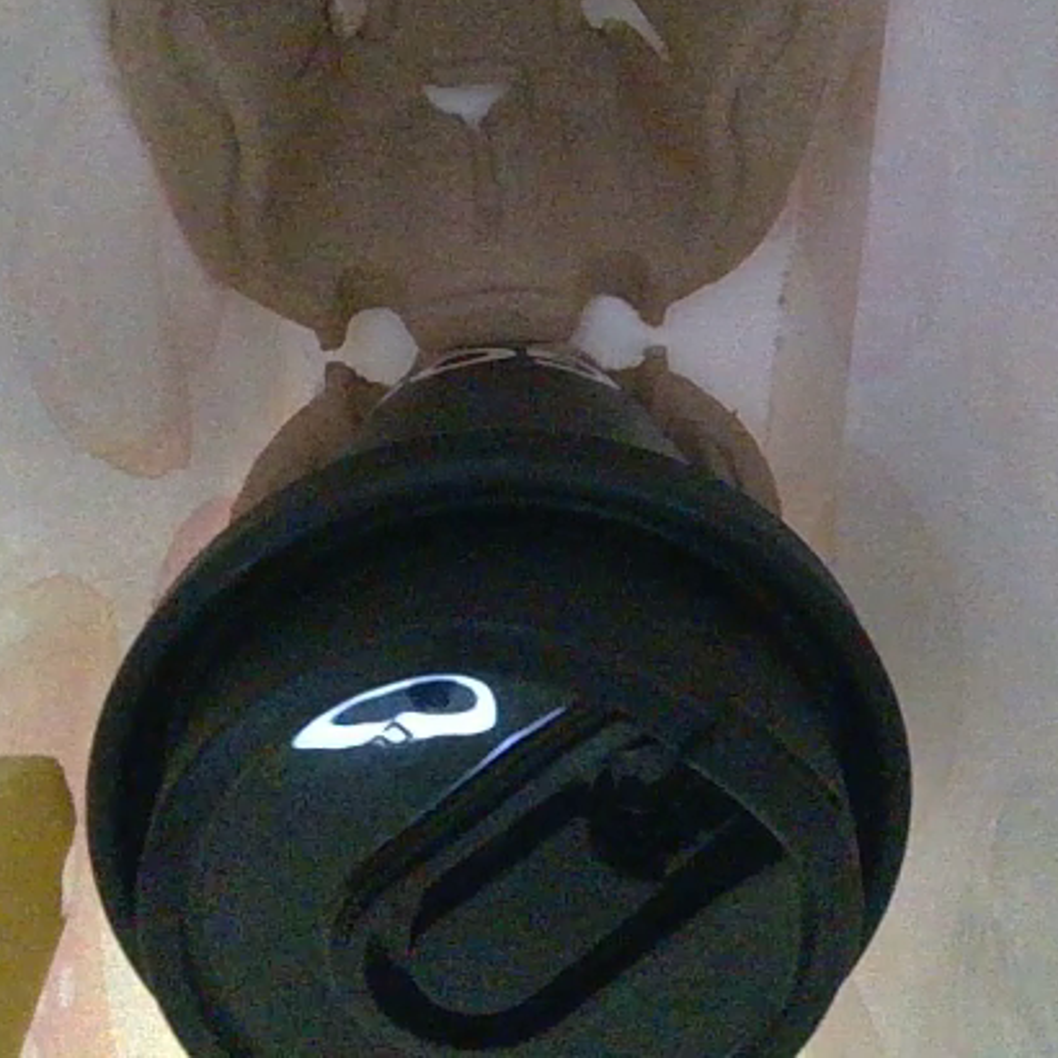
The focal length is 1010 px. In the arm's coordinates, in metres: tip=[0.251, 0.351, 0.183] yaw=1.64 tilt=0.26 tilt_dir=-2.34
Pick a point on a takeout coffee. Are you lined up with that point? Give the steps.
Takeout coffee: at (499, 749)
Going straight down, the gripper lands at: (584, 809)
Offset right in the image ≈ -0.004 m
Offset up in the image ≈ 0.015 m
Image right, in the arm's axes = (cos(yaw), sin(yaw)) = (cos(1.64), sin(1.64)) = (-0.069, 0.998)
Image up, in the arm's axes = (-sin(yaw), cos(yaw)) = (-0.998, -0.069)
Move = offset right * image right + offset up * image up = -0.004 * (-0.069, 0.998) + 0.015 * (-0.998, -0.069) = (-0.015, -0.005) m
Target = tip + move = (0.251, 0.351) + (-0.015, -0.005) = (0.236, 0.346) m
Length of the move = sqrt((-0.015)^2 + (-0.005)^2) = 0.016 m
Lined up (within 0.02 m)? 0.016 < 0.02, so yes
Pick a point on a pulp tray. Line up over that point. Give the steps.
Pulp tray: at (481, 104)
Going straight down, the gripper lands at: (584, 809)
Offset right in the image ≈ -0.025 m
Offset up in the image ≈ 0.066 m
Image right, in the arm's axes = (cos(yaw), sin(yaw)) = (cos(1.64), sin(1.64)) = (-0.069, 0.998)
Image up, in the arm's axes = (-sin(yaw), cos(yaw)) = (-0.998, -0.069)
Move = offset right * image right + offset up * image up = -0.025 * (-0.069, 0.998) + 0.066 * (-0.998, -0.069) = (-0.064, -0.030) m
Target = tip + move = (0.251, 0.351) + (-0.064, -0.030) = (0.187, 0.321) m
Length of the move = sqrt((-0.064)^2 + (-0.030)^2) = 0.071 m
Lined up before the move (within 0.02 m)? 0.071 >= 0.02, so no
